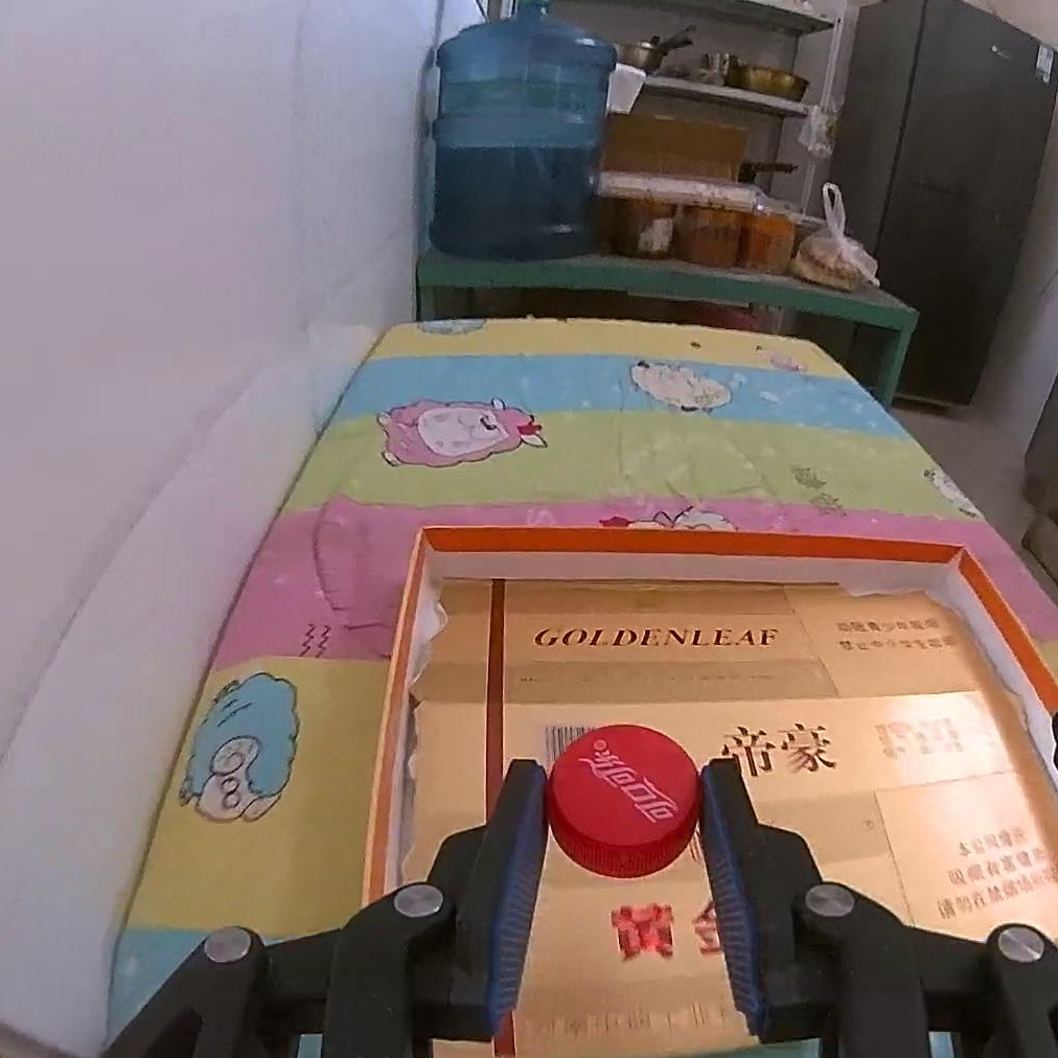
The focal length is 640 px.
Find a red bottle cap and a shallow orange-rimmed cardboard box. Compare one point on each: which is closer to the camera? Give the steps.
Red bottle cap: pixel (626, 813), depth ≈ 11.6 cm
Shallow orange-rimmed cardboard box: pixel (913, 736), depth ≈ 26.4 cm
Comparison: 11.6 < 26.4
Closer to the camera: red bottle cap
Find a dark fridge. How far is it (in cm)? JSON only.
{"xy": [943, 197], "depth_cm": 149.9}
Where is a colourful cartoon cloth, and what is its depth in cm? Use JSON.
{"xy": [593, 427], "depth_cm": 45.5}
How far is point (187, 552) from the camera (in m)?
0.25
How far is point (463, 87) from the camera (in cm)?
65.6
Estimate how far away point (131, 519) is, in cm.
19.9
